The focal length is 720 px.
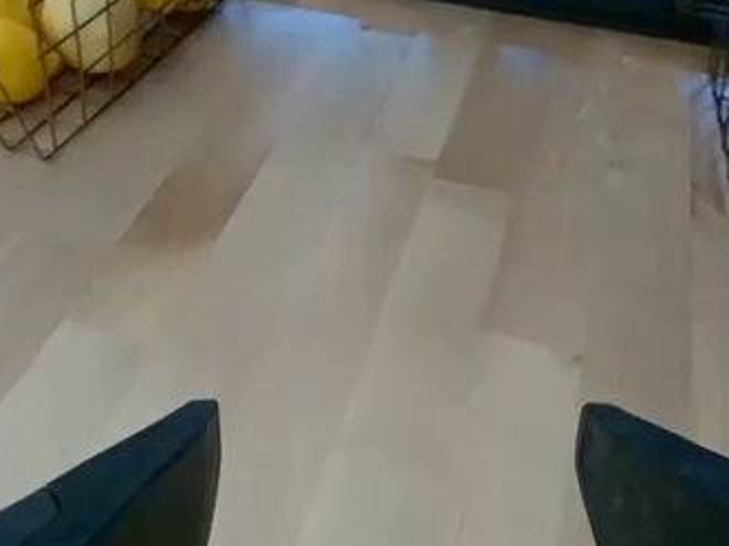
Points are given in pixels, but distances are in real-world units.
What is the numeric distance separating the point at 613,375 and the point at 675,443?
0.796 feet

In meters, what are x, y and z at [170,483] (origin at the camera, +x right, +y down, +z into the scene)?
(-0.022, 0.024, 0.078)

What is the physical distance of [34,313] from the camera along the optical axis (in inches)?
12.89

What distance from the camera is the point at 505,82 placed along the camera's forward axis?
18.82 inches

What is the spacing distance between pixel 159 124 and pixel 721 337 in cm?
32.7

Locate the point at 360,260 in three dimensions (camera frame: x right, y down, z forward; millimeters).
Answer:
(-3, -6, 361)

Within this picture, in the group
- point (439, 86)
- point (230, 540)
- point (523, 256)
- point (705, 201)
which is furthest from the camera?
point (439, 86)

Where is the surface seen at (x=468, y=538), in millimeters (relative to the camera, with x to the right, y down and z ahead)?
(39, 100, 264)

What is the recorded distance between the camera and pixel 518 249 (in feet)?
1.22

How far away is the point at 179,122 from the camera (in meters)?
0.43

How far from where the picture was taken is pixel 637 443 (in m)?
0.09

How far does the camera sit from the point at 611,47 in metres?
0.51

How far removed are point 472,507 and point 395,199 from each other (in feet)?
0.59

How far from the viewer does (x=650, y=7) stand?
51.8cm

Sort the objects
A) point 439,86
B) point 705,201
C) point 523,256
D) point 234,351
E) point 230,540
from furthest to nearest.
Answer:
point 439,86 → point 705,201 → point 523,256 → point 234,351 → point 230,540

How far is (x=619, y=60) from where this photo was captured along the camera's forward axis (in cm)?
50.1

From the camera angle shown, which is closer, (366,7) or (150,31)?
(150,31)

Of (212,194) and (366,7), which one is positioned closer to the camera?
(212,194)

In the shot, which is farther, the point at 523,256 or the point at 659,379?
the point at 523,256

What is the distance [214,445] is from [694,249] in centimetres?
34.2

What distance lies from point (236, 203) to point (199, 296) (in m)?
0.07

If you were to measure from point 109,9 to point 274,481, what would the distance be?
0.31 meters

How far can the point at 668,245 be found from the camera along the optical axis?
0.38 metres
